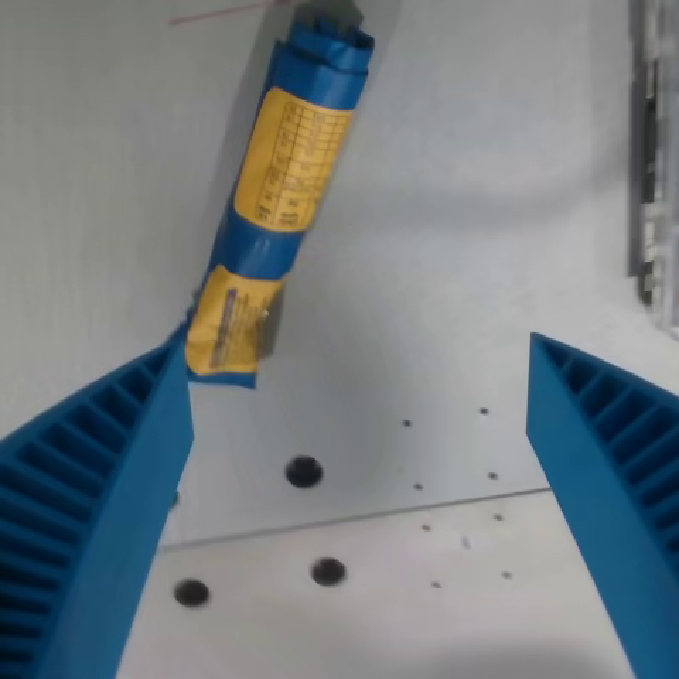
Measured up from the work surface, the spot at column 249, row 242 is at 3.4 centimetres.
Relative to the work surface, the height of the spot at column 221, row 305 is 3.2 centimetres.
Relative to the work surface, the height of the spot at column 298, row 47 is 2.6 centimetres.
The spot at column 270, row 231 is 3.5 centimetres above the work surface.
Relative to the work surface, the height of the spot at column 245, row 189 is 3.0 centimetres.
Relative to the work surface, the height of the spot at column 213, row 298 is 3.1 centimetres.
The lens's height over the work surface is 34.2 centimetres.
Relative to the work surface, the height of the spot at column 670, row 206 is 1.7 centimetres.
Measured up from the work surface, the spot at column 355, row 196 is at 0.0 centimetres.
